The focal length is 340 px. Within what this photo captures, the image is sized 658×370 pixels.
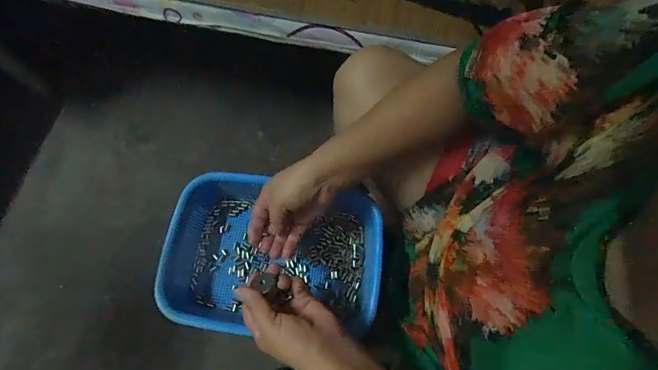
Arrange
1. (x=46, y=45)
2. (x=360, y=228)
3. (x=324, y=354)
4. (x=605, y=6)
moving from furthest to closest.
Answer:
(x=46, y=45) → (x=360, y=228) → (x=324, y=354) → (x=605, y=6)

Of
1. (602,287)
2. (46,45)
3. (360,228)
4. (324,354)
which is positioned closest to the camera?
(602,287)

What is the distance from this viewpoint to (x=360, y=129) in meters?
0.433

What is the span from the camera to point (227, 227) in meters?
0.536

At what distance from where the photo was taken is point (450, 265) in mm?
413

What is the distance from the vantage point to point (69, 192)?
2.644ft

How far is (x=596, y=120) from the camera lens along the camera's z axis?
251 millimetres

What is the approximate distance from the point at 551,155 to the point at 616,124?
97 millimetres

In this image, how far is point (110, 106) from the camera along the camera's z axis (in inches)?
32.02

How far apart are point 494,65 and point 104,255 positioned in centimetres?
90.7

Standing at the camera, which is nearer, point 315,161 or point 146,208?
point 315,161

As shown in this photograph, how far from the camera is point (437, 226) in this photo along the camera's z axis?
0.466 m

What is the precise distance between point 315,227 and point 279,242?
9.4 cm

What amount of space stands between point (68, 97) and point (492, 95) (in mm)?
885

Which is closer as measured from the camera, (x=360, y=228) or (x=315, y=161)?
(x=315, y=161)

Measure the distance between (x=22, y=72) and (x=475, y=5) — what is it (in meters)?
0.930

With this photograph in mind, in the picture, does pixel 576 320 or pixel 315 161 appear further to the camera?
pixel 315 161

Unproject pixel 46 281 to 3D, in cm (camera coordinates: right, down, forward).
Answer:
(-64.3, 22.0, 77.7)

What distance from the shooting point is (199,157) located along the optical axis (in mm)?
907

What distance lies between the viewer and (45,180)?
794mm

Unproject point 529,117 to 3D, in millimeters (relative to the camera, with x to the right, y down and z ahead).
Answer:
(182, -61, 311)

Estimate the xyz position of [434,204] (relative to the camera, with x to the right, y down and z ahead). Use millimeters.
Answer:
(146, 27, 473)

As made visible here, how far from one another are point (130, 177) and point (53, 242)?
218 millimetres
